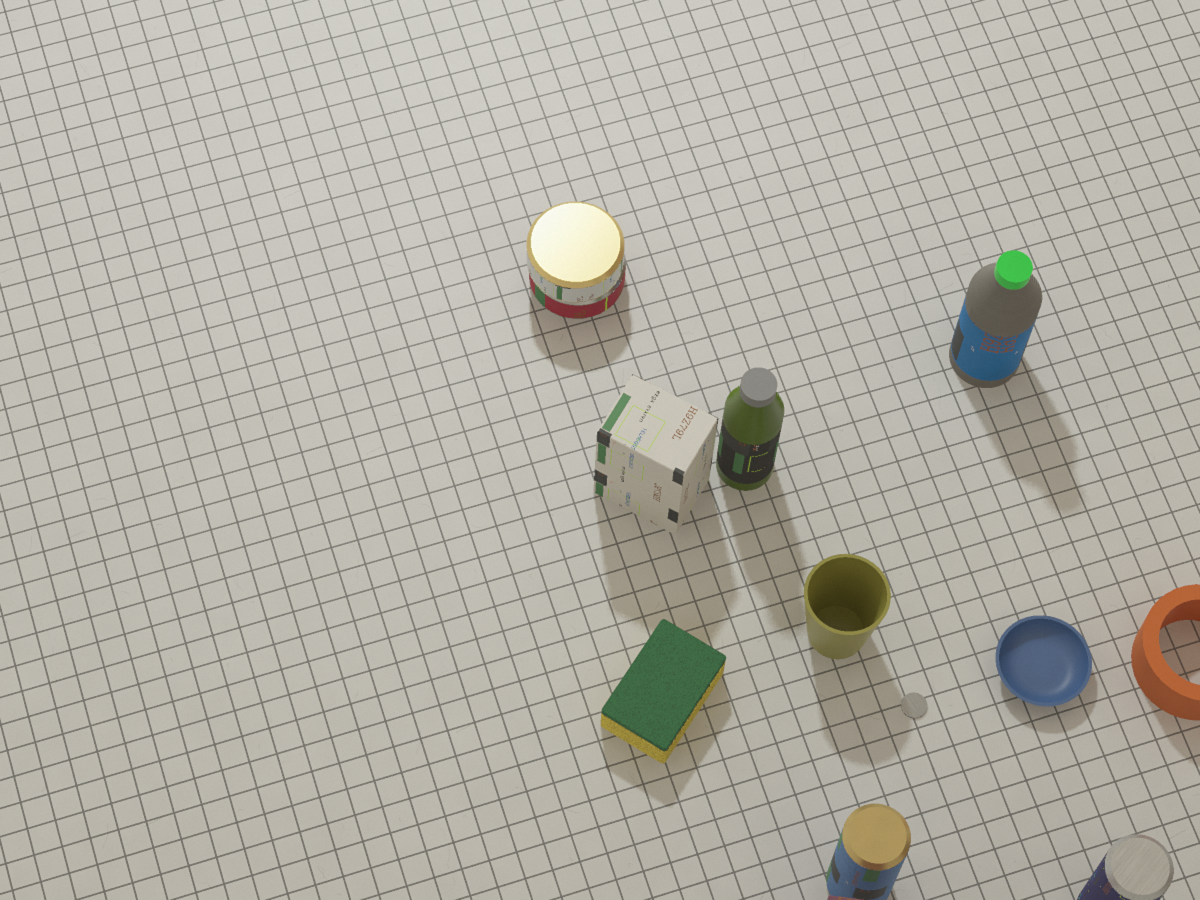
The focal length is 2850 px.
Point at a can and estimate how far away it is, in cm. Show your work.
Location: (575, 251)
Edges: (575, 202), (575, 301)
Apparent span = 301 - 202 = 99 px
Physical span: about 8.8 cm
Depth = focal length * physical span / apparent span = 2850 * 8.8 / 99 = 253.3 cm
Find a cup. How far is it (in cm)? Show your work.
Location: (844, 604)
Edges: (847, 554), (847, 657)
Apparent span = 657 - 554 = 103 px
Physical span: about 8.8 cm
Depth = focal length * physical span / apparent span = 2850 * 8.8 / 103 = 243.5 cm
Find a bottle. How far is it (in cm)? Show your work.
Location: (996, 321)
Edges: (962, 306), (1031, 330)
Apparent span = sqrt((1031 - 962)^2 + (330 - 306)^2) = 73 px
Physical span: about 6.1 cm
Depth = focal length * physical span / apparent span = 2850 * 6.1 / 73 = 238.2 cm
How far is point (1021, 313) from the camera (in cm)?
237.7
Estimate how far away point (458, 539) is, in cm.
241.7
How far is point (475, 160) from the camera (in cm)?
257.0
